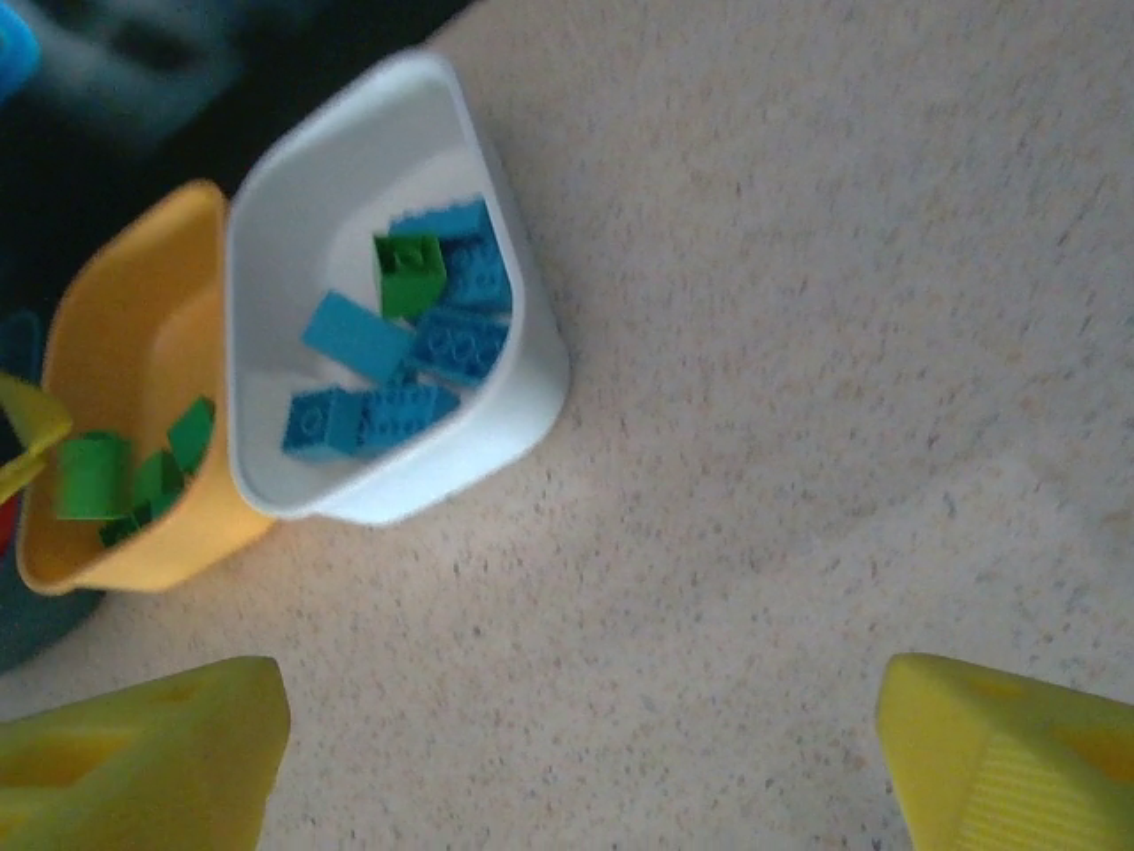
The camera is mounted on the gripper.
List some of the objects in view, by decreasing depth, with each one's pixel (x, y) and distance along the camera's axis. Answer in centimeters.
orange plastic bin: [137, 335], 48.6 cm
white plastic bin: [403, 135], 40.4 cm
green toy brick: [116, 530], 40.4 cm
green toy brick: [160, 474], 39.7 cm
green toy brick: [190, 437], 39.2 cm
green toy brick: [411, 270], 35.2 cm
blue toy brick: [339, 328], 35.1 cm
blue toy brick: [461, 220], 35.0 cm
blue toy brick: [477, 275], 34.5 cm
blue toy brick: [394, 415], 34.2 cm
blue toy brick: [454, 344], 33.3 cm
blue toy brick: [323, 424], 33.2 cm

